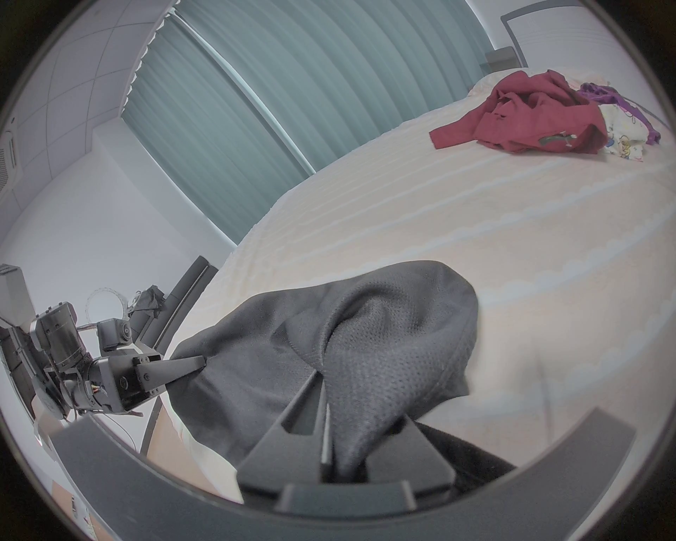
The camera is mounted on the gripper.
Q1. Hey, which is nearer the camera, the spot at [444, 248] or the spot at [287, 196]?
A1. The spot at [444, 248].

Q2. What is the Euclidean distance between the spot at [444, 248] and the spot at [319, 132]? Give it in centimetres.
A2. 152.6cm.

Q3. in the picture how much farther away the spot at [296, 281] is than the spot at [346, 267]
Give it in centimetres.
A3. 5.6cm.

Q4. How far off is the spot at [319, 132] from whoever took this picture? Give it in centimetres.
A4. 122.6cm.

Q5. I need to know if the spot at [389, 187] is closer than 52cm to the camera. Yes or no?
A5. Yes.

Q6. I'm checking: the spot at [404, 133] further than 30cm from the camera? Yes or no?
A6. Yes.

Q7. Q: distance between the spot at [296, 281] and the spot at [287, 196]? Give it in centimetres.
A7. 106.6cm.

